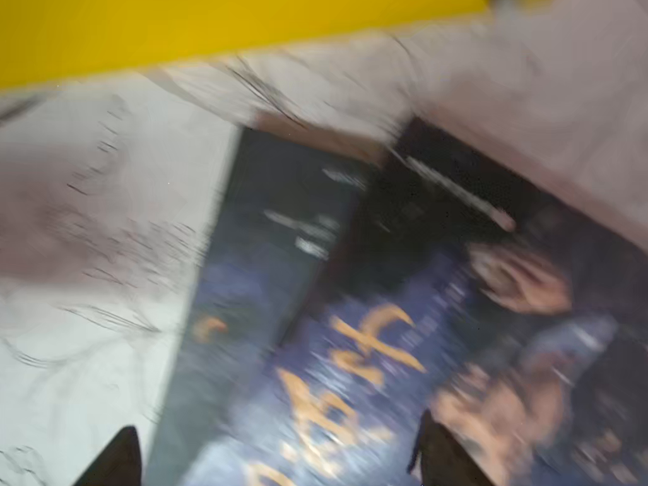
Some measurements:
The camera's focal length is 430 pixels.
If I tell the robot to shift its gripper rightward in the camera frame, will that help it reach the black wolf-cover book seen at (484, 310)?

yes

Sweeping right in the camera image, does the gripper travel toward or away from the black wolf-cover book?

toward

